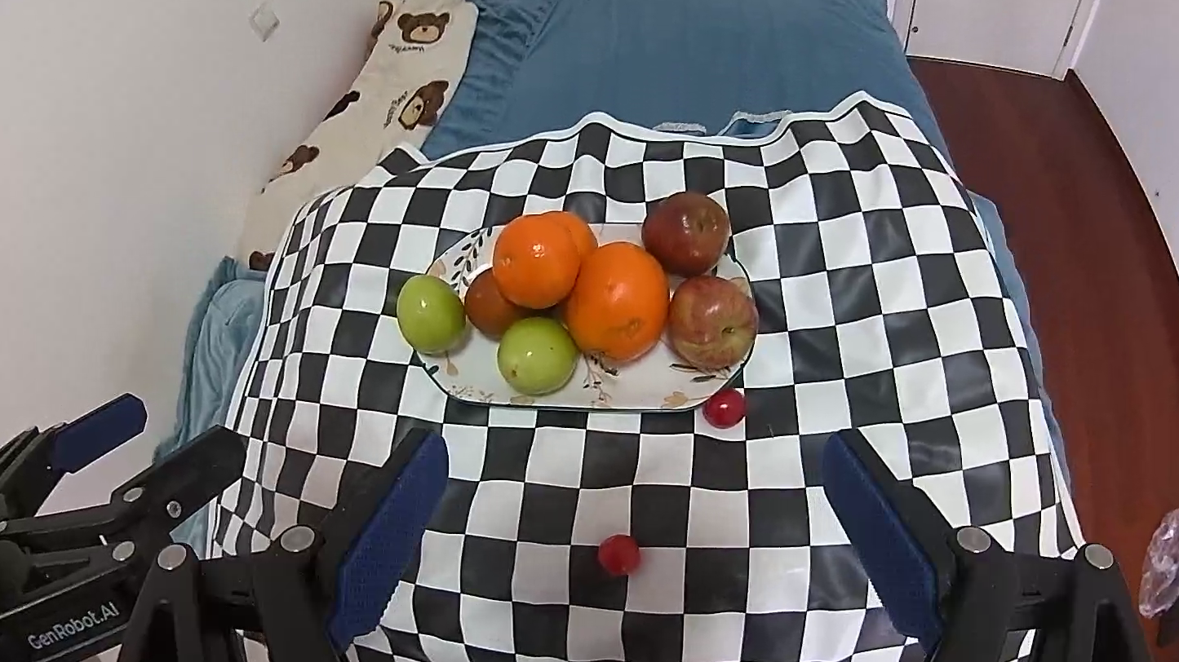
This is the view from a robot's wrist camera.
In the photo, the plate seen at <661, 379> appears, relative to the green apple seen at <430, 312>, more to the right.
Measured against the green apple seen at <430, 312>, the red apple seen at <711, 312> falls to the right in the image.
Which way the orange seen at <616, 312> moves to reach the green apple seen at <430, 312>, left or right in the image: left.
